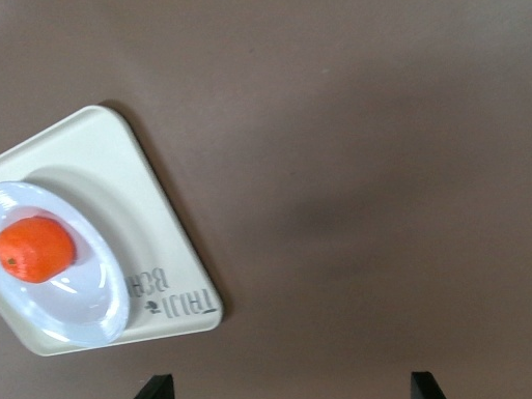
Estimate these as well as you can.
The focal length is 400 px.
How far are the gripper fingertips from the orange at column 35, row 249 in meters? Roughly is fine. Answer in JSON. -> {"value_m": 0.41}
